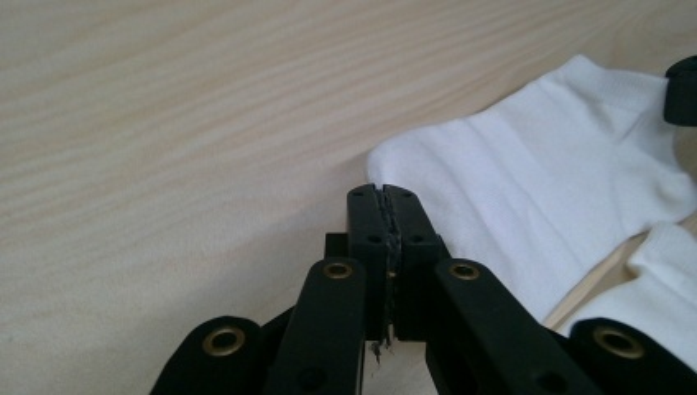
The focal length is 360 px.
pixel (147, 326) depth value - 0.106 m.
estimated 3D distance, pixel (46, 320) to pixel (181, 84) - 0.096 m.
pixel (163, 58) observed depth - 0.152 m.
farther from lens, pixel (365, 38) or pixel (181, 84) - Pixel (365, 38).
